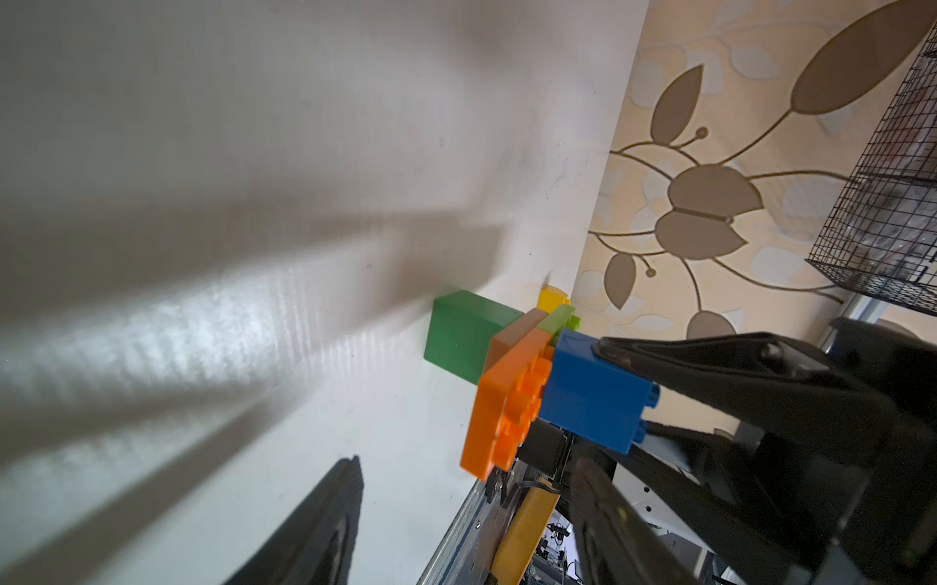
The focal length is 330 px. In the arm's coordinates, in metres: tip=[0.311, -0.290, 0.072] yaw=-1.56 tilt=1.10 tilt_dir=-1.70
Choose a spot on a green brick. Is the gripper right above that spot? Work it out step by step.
Green brick: at (460, 340)
Going straight down, the gripper lands at: (331, 401)
Offset right in the picture ≈ 0.062 m
Offset up in the picture ≈ -0.015 m, after correcting for the viewing angle (in raw pixels, the point is above the landing spot)
Picture right, in the arm's axes = (cos(yaw), sin(yaw)) = (cos(-1.56), sin(-1.56)) = (0.011, -1.000)
Picture up, in the arm's axes = (-sin(yaw), cos(yaw)) = (1.000, 0.011)
Move = offset right · picture right + offset up · picture up = 0.062 · (0.011, -1.000) + (-0.015) · (1.000, 0.011) = (-0.014, -0.062) m
New position = tip + move = (0.311, -0.290) + (-0.014, -0.062) = (0.297, -0.352) m
Distance to move = √((-0.014)² + (-0.062)²) = 0.064 m
Lined up (within 0.02 m)? 0.064 ≥ 0.02, so no
